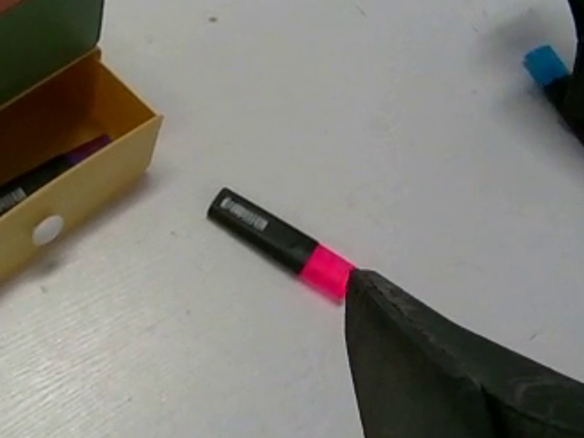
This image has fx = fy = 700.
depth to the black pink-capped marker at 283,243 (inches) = 18.0
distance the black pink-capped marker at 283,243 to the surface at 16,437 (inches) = 7.9
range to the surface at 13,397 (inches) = 15.0
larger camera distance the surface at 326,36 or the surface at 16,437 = surface at 326,36
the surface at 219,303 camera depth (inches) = 17.4
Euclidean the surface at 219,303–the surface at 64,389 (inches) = 4.3
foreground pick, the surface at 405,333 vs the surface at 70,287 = surface at 405,333
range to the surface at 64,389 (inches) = 15.4
